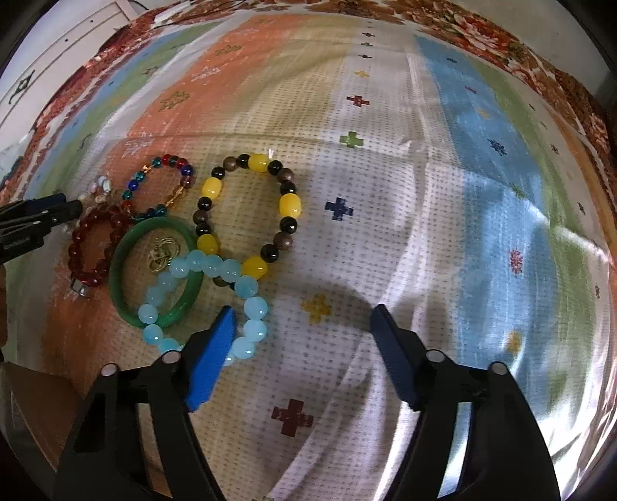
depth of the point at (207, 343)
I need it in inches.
roughly 3.1 in

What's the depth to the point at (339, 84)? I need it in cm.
roughly 18.0 cm

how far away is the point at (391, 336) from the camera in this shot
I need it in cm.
roughly 8.6 cm

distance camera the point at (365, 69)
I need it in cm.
roughly 19.5 cm

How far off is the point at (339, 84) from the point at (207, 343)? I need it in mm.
roughly 227 mm

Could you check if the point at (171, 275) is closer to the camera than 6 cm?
no

